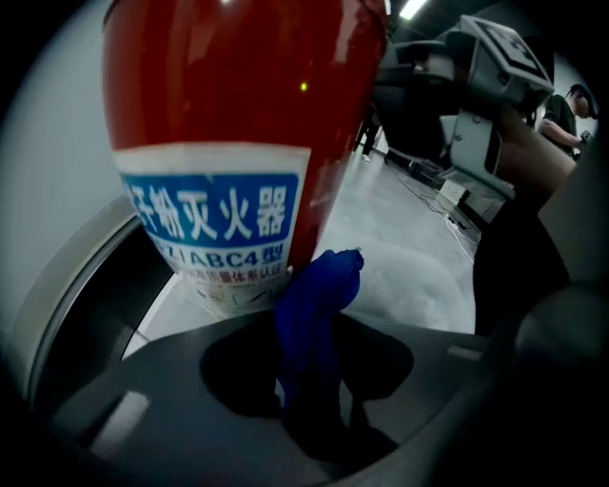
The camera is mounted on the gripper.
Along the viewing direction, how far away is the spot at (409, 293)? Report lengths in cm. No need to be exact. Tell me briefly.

Maybe 39cm.

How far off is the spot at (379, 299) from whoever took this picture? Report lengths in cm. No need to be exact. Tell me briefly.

Depth: 36cm.

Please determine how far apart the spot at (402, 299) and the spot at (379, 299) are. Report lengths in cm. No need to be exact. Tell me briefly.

About 9cm.

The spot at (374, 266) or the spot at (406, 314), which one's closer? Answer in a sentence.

The spot at (406, 314) is closer.

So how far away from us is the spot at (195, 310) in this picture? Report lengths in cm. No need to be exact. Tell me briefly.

24cm or so.

